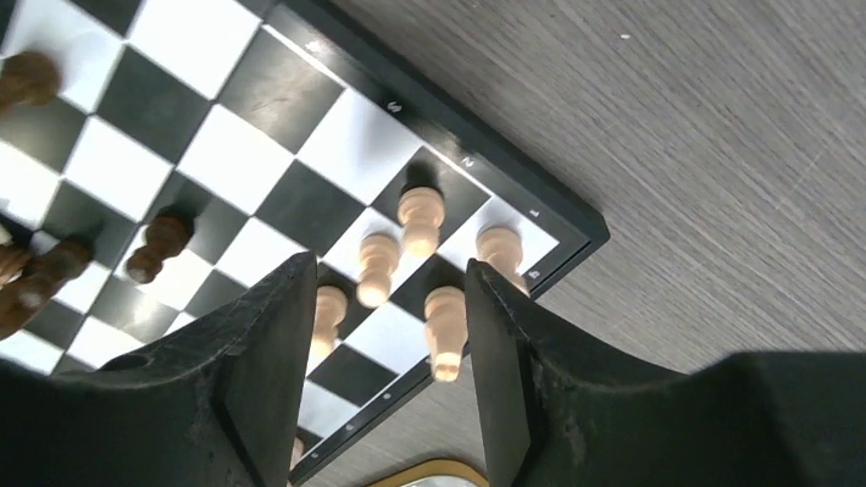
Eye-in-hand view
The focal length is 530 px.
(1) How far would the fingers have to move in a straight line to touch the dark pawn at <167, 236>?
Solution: Approx. 96 millimeters.
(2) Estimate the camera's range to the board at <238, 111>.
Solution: Approx. 178 millimeters.
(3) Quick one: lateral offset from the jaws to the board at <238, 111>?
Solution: 51 millimeters to the left.
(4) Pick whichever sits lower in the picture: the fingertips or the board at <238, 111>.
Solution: The fingertips.
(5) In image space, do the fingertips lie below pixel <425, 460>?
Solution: No.
